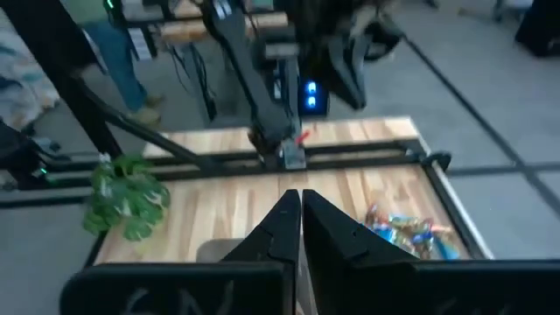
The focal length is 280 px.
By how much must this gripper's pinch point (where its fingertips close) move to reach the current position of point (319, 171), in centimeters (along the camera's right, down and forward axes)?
(9.2, 1.9, 59.4)

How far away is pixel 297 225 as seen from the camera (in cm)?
7.5

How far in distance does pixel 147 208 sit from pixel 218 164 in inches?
7.60

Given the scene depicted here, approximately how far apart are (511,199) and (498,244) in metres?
0.351

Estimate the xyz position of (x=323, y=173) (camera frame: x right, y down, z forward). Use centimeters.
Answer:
(11.1, 4.4, 69.8)

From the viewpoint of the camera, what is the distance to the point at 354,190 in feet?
2.146

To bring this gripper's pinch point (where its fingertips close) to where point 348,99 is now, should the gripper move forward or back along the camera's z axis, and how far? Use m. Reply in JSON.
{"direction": "forward", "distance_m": 0.201}

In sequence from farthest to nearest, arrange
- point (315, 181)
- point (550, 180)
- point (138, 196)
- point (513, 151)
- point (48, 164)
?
point (513, 151)
point (550, 180)
point (48, 164)
point (315, 181)
point (138, 196)

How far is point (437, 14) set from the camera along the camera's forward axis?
3.655 metres

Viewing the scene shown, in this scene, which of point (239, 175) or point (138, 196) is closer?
point (138, 196)

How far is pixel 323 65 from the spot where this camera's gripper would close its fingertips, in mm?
241

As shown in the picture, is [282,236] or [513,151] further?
[513,151]

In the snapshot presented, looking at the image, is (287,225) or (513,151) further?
(513,151)

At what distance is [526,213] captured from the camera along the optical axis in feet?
5.003

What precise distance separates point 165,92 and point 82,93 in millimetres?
2168

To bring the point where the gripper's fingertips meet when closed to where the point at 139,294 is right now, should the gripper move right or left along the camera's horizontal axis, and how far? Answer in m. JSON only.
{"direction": "left", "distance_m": 0.028}

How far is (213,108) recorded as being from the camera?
192.4 centimetres

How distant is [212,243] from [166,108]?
210.9 centimetres

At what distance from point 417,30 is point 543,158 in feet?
7.076

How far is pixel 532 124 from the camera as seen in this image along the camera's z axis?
2031 millimetres

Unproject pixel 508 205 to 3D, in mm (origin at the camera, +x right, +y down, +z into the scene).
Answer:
(1283, 276, 1567)

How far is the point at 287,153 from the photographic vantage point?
27.95 inches

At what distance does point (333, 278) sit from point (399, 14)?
175.30 inches

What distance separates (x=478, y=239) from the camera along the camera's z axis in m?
0.536

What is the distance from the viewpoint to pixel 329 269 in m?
0.072

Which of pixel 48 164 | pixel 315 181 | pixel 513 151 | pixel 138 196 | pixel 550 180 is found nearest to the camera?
pixel 138 196

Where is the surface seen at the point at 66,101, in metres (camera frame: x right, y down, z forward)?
(-0.401, -0.102, 0.535)
